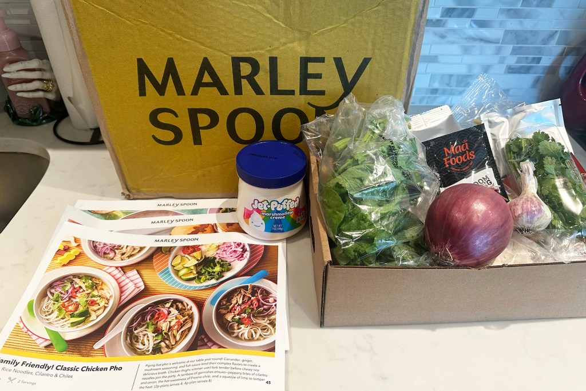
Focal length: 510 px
What is the distance between the camera and the recipe card seen at x=166, y=221, in centimetres?
=> 64.4 centimeters or so.
What's the depth of the clear plastic bag seen at x=373, y=185 in this frame, in centimetres?
=> 51.9 centimeters, roughly.
Find the depth of the white packet seen at x=519, y=122. In centimetres, please.
=> Approximately 61.0 centimeters.
